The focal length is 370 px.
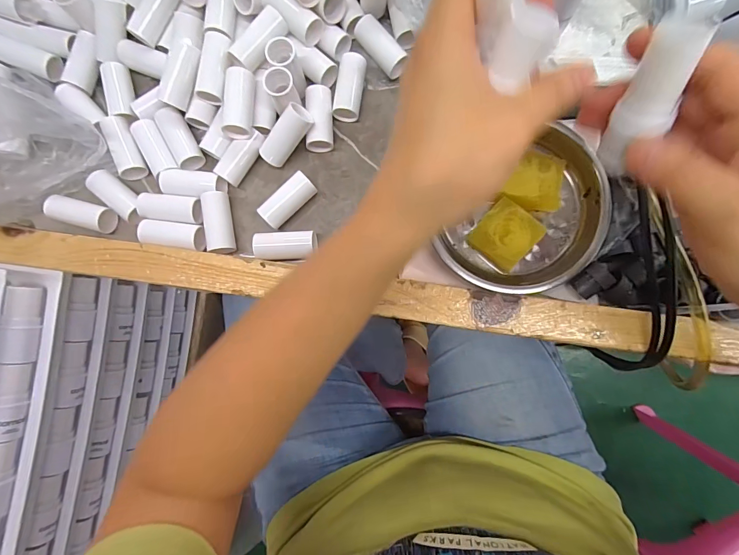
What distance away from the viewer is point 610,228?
263 mm

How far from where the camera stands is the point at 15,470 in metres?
0.28

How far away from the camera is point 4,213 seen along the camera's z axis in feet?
0.99

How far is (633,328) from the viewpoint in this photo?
0.824ft

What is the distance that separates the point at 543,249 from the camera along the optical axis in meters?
0.28

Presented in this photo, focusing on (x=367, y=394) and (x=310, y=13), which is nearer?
(x=310, y=13)

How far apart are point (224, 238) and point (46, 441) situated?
23.0cm

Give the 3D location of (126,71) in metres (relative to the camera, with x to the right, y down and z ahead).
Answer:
(-0.200, -0.170, 0.310)

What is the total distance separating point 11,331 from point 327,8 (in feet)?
1.10

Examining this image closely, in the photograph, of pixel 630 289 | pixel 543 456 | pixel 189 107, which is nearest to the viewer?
pixel 630 289

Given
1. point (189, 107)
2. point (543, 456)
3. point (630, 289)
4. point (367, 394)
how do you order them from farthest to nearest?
point (367, 394) → point (543, 456) → point (189, 107) → point (630, 289)

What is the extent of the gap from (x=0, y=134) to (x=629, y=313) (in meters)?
0.48

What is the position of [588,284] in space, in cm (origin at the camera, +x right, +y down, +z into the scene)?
(15.6, 0.5, 25.9)

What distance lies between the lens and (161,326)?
1.437 feet

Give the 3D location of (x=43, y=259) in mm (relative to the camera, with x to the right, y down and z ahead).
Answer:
(-248, -13, 285)

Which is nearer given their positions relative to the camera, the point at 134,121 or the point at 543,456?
the point at 134,121

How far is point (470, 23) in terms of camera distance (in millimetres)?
152

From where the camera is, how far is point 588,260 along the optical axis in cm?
26.1

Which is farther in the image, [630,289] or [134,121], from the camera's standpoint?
[134,121]

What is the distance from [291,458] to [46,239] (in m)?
0.29

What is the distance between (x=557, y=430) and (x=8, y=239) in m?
0.50

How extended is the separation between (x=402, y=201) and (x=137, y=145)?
0.823ft

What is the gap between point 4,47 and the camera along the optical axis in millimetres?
305
